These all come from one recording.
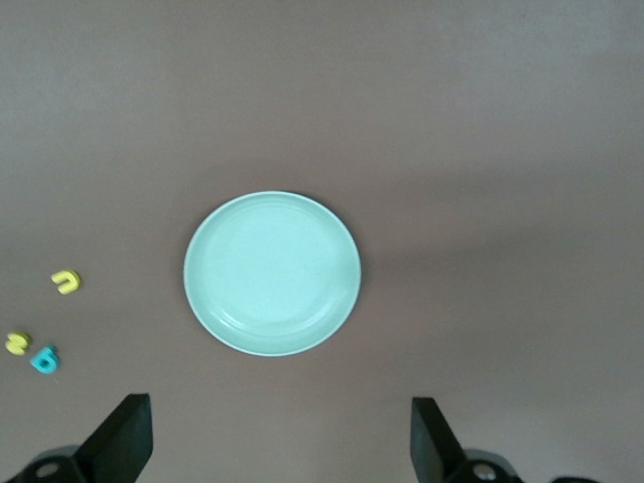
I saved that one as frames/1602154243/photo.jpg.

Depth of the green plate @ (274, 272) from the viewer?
52 centimetres

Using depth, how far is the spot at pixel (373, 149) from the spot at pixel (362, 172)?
3 centimetres

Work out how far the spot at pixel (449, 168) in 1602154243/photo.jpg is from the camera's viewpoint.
51 centimetres

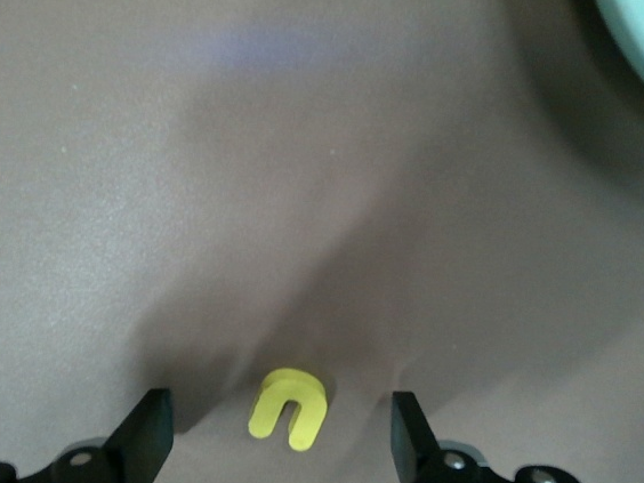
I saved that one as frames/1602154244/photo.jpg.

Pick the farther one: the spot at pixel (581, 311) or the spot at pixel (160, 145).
the spot at pixel (581, 311)

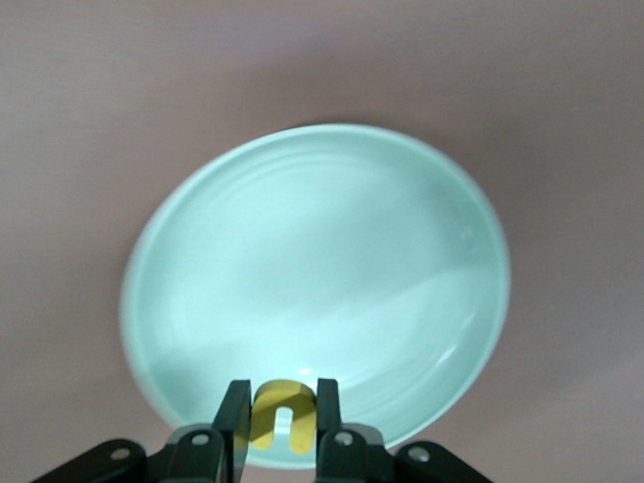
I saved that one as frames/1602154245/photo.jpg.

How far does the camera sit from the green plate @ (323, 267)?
24 centimetres

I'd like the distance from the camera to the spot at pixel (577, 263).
27 centimetres

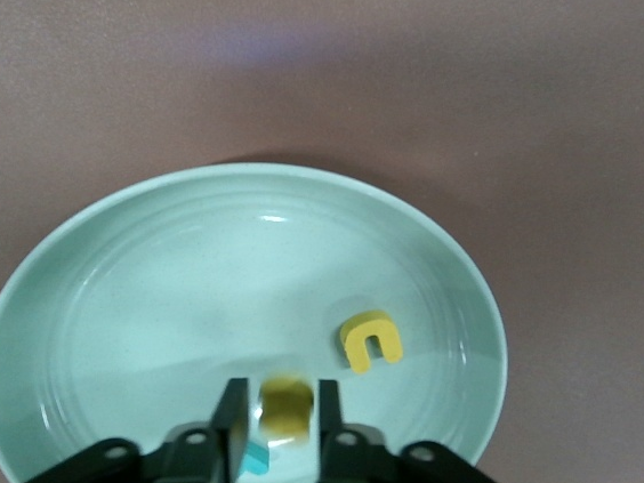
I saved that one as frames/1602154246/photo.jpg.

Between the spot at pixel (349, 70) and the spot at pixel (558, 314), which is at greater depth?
the spot at pixel (558, 314)

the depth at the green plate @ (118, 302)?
17 centimetres

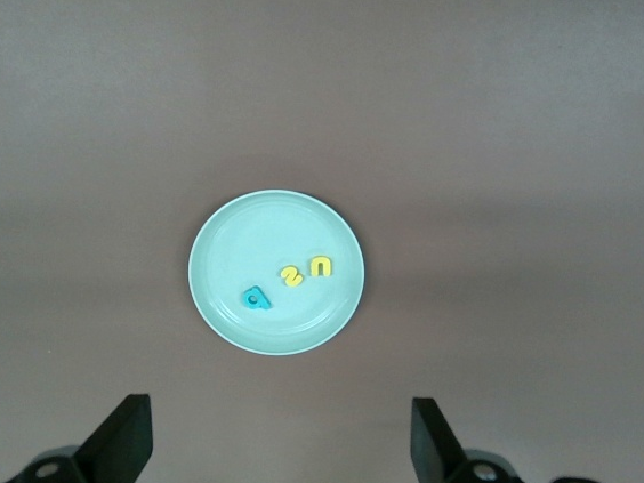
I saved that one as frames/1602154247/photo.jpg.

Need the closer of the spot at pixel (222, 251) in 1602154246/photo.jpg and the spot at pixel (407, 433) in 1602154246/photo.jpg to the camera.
the spot at pixel (222, 251) in 1602154246/photo.jpg

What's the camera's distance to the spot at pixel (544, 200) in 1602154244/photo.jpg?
14 centimetres

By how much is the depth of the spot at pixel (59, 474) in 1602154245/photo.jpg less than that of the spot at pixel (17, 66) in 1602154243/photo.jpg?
34 centimetres

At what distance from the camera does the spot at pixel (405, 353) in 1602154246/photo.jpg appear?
19 centimetres

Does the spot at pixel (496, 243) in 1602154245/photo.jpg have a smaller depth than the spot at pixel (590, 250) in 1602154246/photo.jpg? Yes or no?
no

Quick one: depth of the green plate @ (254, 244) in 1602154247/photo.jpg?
51 centimetres

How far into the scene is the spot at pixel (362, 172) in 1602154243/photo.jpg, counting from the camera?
50 centimetres

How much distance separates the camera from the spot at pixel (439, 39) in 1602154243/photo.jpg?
47 centimetres

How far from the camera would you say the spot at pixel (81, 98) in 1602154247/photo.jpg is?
46 centimetres

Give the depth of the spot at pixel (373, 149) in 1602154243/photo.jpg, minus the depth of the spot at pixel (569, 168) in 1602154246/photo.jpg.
32 centimetres

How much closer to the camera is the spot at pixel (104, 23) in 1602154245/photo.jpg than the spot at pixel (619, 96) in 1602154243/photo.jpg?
31 centimetres

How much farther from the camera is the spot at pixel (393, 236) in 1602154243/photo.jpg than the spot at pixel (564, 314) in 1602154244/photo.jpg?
37 centimetres

